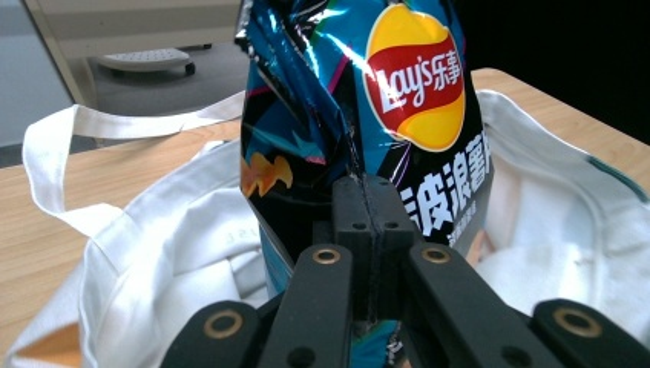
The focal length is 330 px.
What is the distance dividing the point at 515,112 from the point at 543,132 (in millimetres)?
23

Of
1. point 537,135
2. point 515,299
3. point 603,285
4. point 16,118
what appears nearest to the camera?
point 603,285

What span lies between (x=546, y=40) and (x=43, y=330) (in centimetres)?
145.7

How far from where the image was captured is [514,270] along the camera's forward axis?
0.215 metres

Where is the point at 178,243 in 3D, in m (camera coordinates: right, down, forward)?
(-0.090, 0.036, 0.203)

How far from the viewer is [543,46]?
3.814 feet

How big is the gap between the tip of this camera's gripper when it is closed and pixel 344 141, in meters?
0.017

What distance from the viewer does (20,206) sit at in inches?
10.82

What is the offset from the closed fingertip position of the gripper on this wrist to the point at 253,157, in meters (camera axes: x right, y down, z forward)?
(-0.036, -0.012, 0.008)

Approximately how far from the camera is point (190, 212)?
21.5 cm

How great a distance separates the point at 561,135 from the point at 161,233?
0.484 m

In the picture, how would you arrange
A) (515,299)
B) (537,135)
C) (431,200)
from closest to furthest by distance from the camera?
1. (431,200)
2. (515,299)
3. (537,135)

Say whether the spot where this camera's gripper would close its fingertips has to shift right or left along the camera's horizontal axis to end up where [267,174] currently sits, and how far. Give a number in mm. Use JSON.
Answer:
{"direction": "left", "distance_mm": 31}

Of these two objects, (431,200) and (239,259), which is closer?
(431,200)

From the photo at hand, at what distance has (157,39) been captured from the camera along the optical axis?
3.872 ft

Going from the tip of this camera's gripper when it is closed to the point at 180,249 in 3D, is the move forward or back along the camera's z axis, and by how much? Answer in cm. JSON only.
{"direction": "forward", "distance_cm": 9.3}

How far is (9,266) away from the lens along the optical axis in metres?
0.235

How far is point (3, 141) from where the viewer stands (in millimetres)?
1088

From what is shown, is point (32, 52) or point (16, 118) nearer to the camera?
point (32, 52)

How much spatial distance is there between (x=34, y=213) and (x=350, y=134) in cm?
29.8

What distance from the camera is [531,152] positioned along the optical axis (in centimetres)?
23.3

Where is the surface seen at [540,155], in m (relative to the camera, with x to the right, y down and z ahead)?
(0.148, -0.020, 0.228)

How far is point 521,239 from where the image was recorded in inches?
9.05

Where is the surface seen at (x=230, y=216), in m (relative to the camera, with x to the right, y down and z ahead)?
(-0.068, 0.023, 0.237)

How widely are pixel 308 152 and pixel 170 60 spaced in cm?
173.4

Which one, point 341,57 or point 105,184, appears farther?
point 105,184

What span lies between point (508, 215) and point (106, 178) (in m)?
0.347
